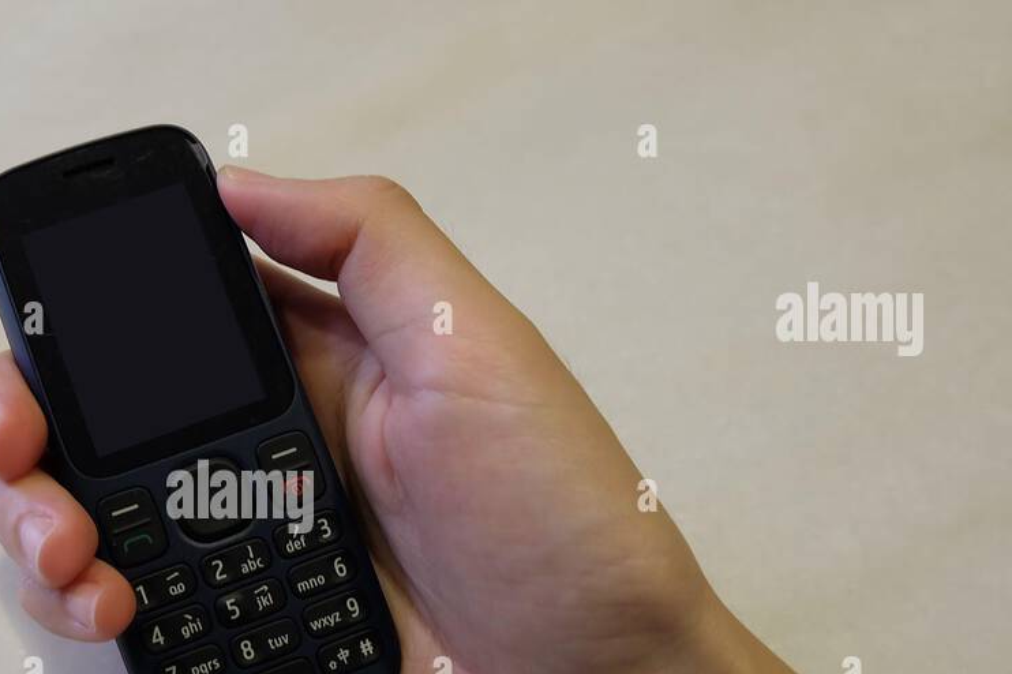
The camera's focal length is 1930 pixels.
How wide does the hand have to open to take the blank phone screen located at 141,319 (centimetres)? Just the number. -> 3
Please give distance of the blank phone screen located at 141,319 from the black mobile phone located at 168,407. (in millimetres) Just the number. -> 16
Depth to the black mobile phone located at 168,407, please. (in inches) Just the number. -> 14
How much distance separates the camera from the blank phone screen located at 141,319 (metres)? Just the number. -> 0.35
